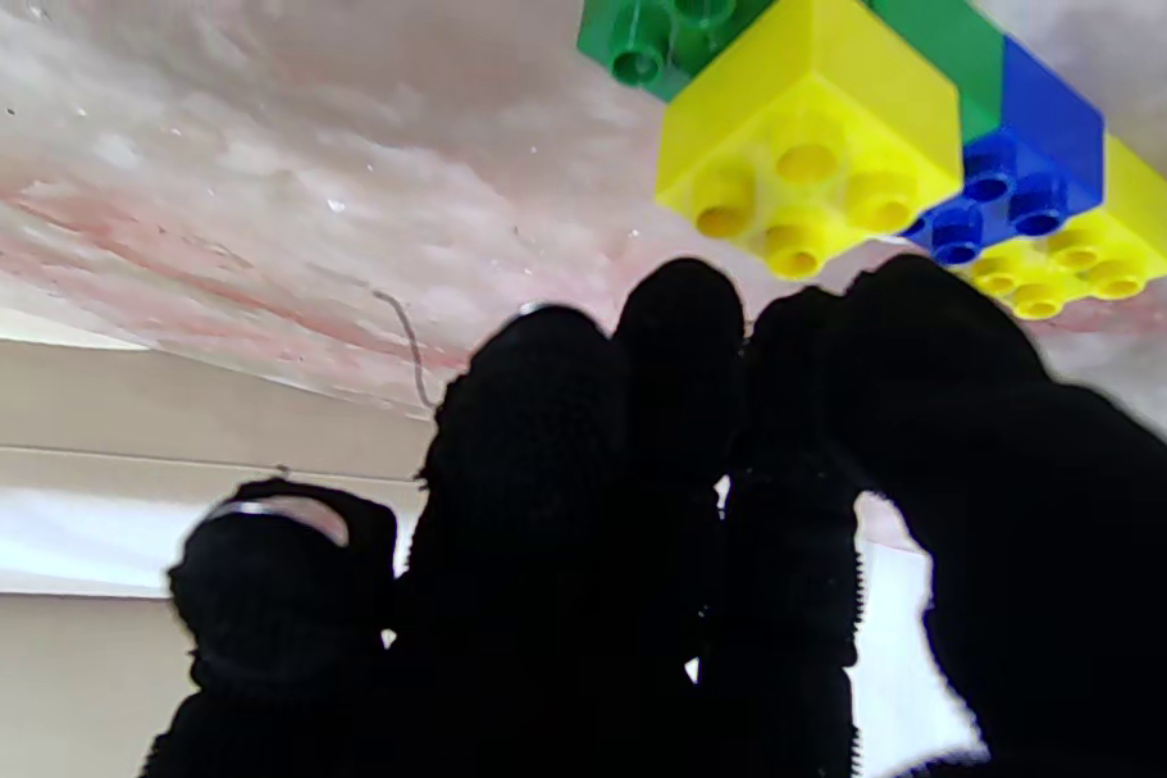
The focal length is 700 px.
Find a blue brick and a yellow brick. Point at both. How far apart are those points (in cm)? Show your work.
Blue brick: pixel (1035, 174), depth: about 12.8 cm
Yellow brick: pixel (812, 145), depth: about 10.2 cm
Gap in the image plane: about 5.1 cm
Depth gap = 12.8 - 10.2 = 2.6 cm
Straight-line distance = sqrt(gap in the image plane^2 + depth gap^2) = sqrt(5.1^2 + 2.6^2) = 5.7 cm
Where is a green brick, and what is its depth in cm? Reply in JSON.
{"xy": [653, 40], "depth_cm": 10.8}
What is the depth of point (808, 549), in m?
0.116
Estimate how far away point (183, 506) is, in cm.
41.1
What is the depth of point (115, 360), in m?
0.410
